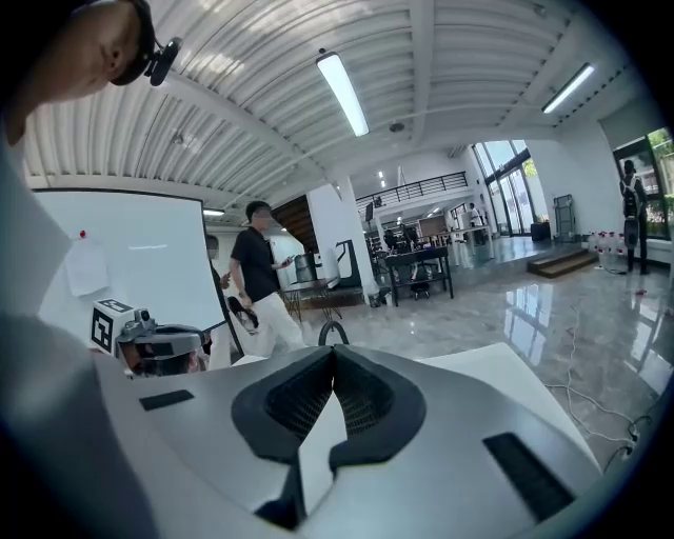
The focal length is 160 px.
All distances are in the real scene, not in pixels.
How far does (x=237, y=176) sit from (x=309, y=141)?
1.431 m

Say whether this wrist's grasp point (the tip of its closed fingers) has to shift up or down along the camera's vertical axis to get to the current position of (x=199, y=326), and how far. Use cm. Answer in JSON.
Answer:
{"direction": "down", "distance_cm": 33.0}

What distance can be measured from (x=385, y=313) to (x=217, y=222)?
4.651 metres

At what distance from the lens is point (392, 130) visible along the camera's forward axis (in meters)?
1.657

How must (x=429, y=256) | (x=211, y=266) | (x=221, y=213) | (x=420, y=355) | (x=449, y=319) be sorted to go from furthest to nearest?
(x=221, y=213) > (x=429, y=256) > (x=449, y=319) > (x=420, y=355) > (x=211, y=266)

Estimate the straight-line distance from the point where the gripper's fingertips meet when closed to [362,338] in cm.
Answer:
208.6

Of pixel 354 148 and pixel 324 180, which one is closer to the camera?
pixel 354 148

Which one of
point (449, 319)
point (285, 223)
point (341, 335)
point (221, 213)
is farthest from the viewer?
point (285, 223)

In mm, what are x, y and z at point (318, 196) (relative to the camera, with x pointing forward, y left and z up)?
(3797, 398, 1731)

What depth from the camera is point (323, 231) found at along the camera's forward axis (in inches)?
146.73

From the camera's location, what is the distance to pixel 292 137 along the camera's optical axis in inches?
75.60

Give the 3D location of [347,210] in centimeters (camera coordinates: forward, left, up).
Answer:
(308.0, -24.8, 110.8)

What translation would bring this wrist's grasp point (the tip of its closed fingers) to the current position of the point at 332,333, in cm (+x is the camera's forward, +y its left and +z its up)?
(218.2, 2.7, -96.2)

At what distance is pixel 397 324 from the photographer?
2059 mm

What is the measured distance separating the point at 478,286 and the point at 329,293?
3.028 meters

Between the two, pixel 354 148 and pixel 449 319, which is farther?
pixel 354 148

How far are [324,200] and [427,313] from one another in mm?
3470

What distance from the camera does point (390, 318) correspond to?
2296 millimetres

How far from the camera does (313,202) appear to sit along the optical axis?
11.686 feet

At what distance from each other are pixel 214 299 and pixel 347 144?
2929 mm

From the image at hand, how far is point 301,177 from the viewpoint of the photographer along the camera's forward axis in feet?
10.374

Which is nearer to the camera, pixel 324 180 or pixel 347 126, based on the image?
pixel 347 126

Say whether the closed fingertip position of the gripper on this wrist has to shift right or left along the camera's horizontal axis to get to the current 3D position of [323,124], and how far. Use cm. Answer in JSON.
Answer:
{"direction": "left", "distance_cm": 14.2}

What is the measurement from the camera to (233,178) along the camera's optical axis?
242.6 centimetres

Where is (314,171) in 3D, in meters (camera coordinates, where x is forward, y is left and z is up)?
(2.811, 0.389, 1.824)

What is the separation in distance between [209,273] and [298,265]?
3.933m

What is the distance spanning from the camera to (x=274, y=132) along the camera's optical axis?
1680 millimetres
